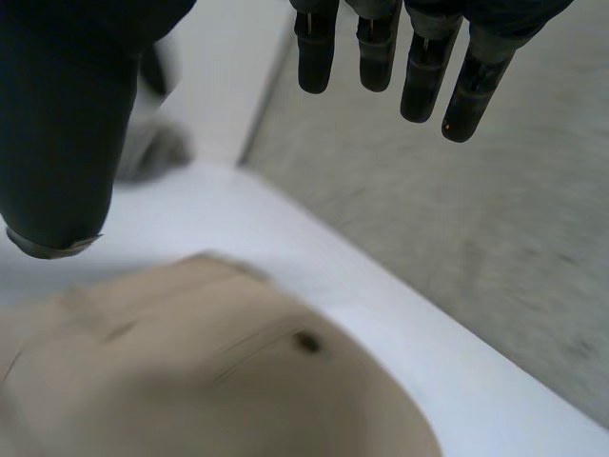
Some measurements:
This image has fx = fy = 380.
Input: Of the two, point 494,432 and point 498,172, which is closest to the camera?
Output: Point 494,432
Input: Of the two, point 547,29 and point 296,120, which is closest to the camera?
Output: Point 547,29
Input: Of the two, point 480,392 and point 307,271, which is closest to the camera?
Output: Point 480,392
Input: What depth does the camera see point 581,189 at? Roughly is fine. Say it as you would aloud.
Output: Twenty inches
Input: Straight-line distance, point 307,271 to point 296,120? Roughly is fine. Say it as you would aloud.
Output: Seventeen inches
